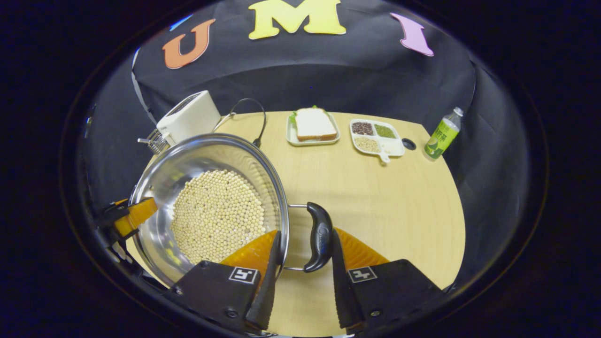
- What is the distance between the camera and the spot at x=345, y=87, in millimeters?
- 497 mm
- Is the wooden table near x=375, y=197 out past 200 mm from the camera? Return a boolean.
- true
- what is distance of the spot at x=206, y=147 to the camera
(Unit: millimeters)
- 202 mm
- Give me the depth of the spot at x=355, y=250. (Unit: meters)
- 0.097 m
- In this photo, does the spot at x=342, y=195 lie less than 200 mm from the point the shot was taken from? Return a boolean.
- false
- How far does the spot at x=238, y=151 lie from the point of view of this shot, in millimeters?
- 194 mm
